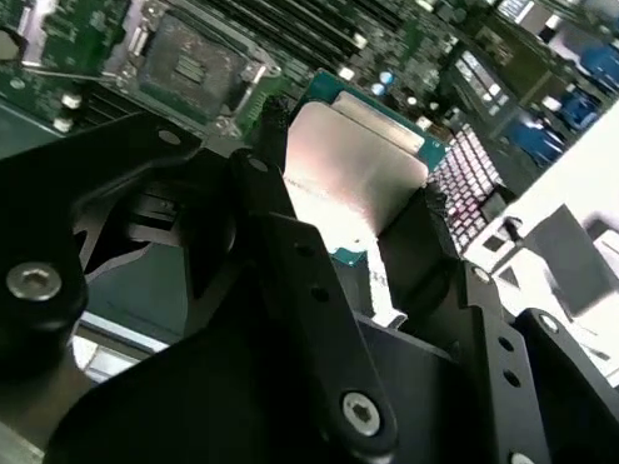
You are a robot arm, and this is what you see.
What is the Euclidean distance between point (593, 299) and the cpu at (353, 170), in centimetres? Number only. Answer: 20.5
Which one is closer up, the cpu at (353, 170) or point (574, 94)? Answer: cpu at (353, 170)
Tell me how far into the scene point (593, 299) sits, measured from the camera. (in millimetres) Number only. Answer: 277
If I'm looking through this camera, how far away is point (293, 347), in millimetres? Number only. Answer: 69
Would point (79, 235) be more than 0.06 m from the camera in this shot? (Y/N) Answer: Y
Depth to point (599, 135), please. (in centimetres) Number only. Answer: 18.9
